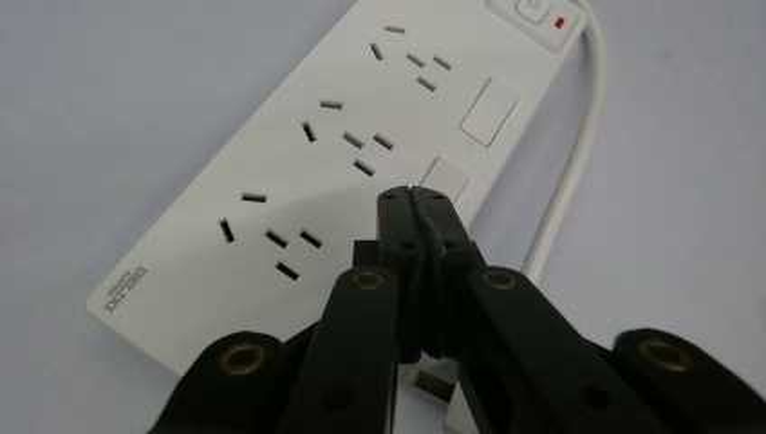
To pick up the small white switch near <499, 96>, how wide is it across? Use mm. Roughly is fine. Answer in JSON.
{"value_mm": 14}
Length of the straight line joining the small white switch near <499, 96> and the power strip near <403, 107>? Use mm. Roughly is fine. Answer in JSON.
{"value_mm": 40}
